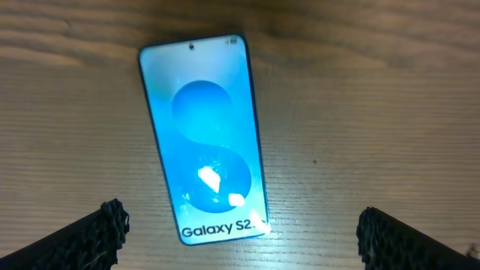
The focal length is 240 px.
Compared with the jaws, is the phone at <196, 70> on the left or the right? Left
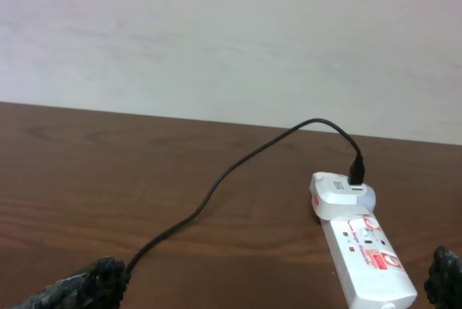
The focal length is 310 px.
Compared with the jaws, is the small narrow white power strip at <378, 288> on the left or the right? Right
